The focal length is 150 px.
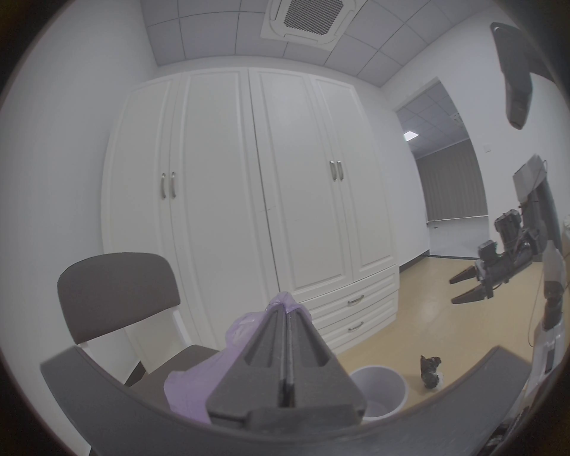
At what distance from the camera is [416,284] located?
4.068 feet

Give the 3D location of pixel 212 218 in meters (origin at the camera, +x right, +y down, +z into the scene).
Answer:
(-0.292, -0.044, 0.585)

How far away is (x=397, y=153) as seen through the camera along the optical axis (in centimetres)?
173.2

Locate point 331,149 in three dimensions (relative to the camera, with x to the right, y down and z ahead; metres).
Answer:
(0.252, -0.426, 0.752)

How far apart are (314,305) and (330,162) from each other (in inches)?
28.63

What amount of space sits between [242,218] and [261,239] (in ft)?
0.377

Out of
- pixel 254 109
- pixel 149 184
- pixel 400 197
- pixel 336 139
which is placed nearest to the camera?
pixel 149 184

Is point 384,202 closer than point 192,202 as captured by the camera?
No

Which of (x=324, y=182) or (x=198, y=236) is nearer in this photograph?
(x=198, y=236)

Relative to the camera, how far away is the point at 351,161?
0.786 m

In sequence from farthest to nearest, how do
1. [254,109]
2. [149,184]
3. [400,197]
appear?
[400,197]
[254,109]
[149,184]

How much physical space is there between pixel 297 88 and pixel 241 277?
1.073m

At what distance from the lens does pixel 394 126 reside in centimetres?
178.0

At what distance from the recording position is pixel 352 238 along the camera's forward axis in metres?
0.765

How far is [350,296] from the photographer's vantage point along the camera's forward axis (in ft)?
2.438

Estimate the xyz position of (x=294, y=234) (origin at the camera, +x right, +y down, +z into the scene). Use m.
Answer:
(0.045, 0.025, 0.678)

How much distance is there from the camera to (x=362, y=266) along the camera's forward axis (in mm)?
779

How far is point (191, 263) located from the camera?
0.554m

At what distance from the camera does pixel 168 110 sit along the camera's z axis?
20.83 inches

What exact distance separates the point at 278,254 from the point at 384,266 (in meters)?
0.675

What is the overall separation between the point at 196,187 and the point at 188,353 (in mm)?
622

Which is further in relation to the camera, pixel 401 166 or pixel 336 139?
pixel 401 166

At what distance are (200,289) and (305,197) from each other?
23.80 inches
